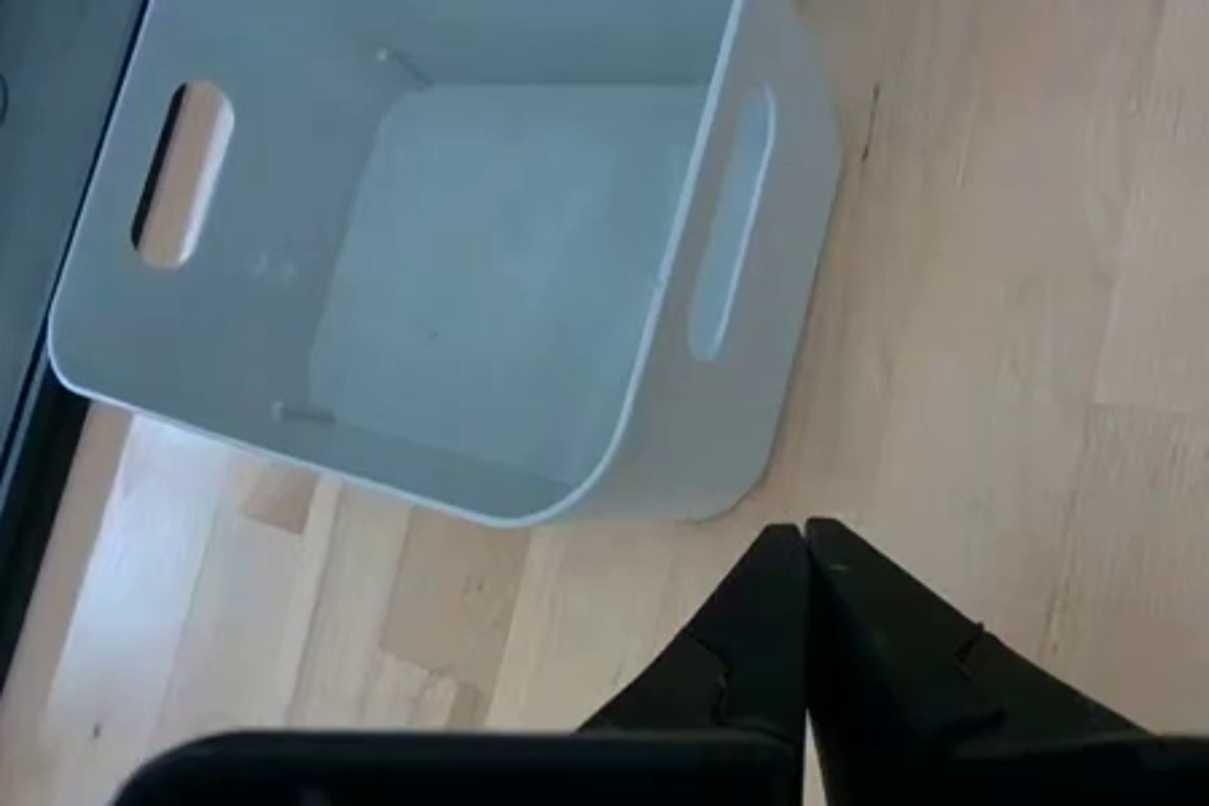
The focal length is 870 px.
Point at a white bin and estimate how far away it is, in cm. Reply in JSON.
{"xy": [428, 280], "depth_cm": 28.9}
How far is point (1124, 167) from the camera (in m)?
0.203
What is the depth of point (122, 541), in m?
0.338
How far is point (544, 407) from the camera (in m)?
0.260
